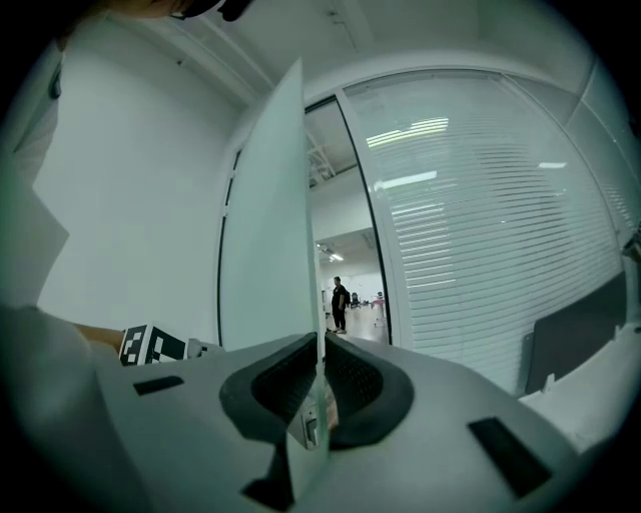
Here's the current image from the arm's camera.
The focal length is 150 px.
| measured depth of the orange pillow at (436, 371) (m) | not in view |
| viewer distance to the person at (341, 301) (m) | 3.9 |
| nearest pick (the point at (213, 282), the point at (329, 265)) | point at (213, 282) |
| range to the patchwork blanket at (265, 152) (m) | not in the image |
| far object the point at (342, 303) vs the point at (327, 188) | point at (342, 303) |
